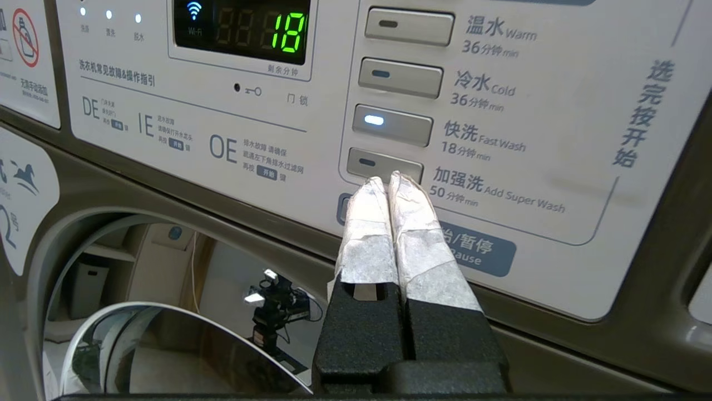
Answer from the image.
Question: need distance the bottom program button at column 373, row 162 to the fast-wash button at column 392, row 123
Options: 1.8 centimetres | 3.2 centimetres
Answer: 1.8 centimetres

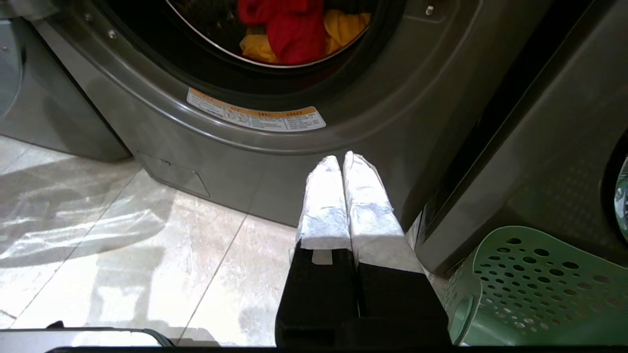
Question: need distance point column 265, row 150 to the laundry basket at column 529, row 289
Options: 25.1 centimetres | 49.7 centimetres
Answer: 49.7 centimetres

